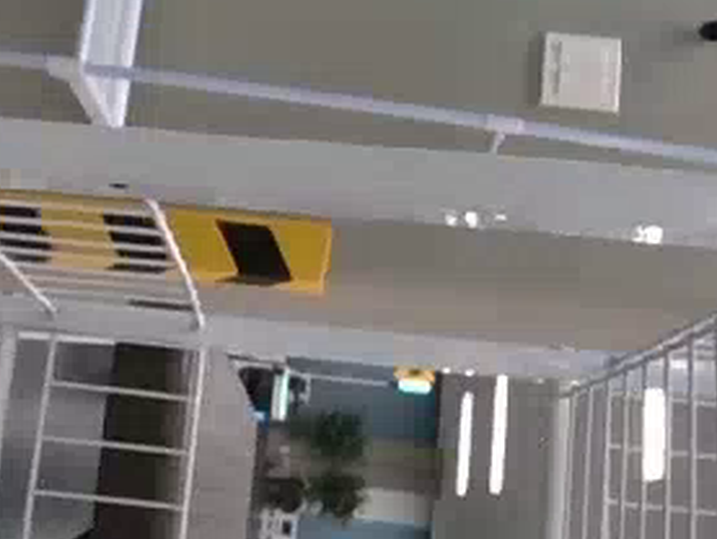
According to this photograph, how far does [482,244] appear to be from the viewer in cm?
155.2

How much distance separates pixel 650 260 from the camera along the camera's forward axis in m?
1.552

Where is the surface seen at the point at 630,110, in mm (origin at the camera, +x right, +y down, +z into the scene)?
(406, -242, 1615)

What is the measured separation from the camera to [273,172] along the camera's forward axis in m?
0.264

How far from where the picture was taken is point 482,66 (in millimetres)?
1629

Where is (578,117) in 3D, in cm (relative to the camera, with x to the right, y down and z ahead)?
(32.8, -23.0, 160.6)

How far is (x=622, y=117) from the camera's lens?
161.2 centimetres

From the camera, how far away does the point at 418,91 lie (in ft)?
5.295

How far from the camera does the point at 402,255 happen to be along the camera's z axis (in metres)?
1.548

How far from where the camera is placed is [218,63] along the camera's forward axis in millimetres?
1623

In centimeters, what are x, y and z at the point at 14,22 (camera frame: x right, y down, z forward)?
(-56.8, -41.1, 162.1)

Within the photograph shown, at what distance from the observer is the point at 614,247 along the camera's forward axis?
5.096 ft
